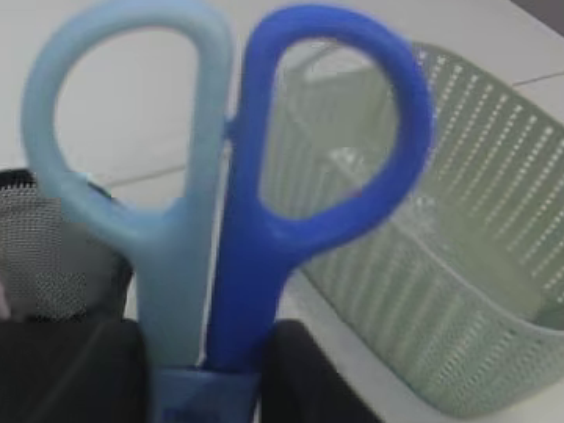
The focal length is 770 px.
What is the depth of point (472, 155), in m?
0.505
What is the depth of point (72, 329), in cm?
28.2
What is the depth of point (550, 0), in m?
1.305
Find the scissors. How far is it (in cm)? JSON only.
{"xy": [166, 243], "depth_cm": 10.6}
